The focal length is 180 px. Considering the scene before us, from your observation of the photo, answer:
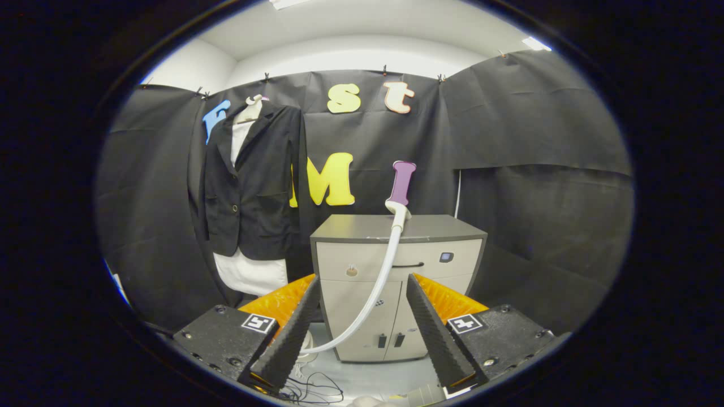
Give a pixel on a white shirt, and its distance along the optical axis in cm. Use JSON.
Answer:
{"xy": [249, 271], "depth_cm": 50.3}

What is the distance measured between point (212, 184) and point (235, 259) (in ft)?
1.072

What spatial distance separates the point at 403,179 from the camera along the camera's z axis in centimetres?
101.1

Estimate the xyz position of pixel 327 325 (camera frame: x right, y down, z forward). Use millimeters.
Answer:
(-159, 542, 557)

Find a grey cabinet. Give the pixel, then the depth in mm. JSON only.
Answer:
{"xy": [396, 282], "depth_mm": 513}

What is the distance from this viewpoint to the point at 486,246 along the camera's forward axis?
755 millimetres

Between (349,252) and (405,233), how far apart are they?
0.581ft

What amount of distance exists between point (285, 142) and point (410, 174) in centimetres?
70.2

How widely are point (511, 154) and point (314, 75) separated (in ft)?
4.109

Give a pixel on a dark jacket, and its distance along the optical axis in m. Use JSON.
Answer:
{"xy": [254, 181], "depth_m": 0.514}

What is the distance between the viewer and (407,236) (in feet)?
1.623

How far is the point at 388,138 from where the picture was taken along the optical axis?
0.957m

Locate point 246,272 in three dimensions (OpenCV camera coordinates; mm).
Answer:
(-429, 273, 501)

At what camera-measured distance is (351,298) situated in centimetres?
52.4

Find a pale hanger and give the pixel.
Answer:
(249, 108)

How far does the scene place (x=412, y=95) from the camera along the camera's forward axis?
887 millimetres

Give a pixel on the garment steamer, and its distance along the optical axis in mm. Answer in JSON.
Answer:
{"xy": [400, 189], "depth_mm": 1024}

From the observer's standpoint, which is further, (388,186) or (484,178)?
(388,186)

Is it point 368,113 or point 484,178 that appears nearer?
point 484,178

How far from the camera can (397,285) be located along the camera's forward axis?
515 millimetres

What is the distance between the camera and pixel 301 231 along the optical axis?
0.577 m
